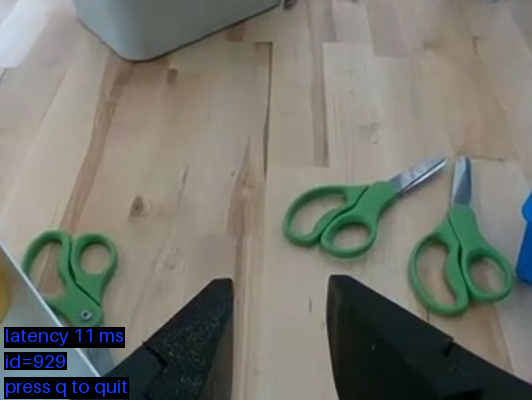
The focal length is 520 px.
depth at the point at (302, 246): 12.6 inches
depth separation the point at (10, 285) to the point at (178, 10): 6.0 inches
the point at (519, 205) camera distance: 13.6 inches
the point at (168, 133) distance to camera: 15.2 inches
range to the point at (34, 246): 12.2 inches
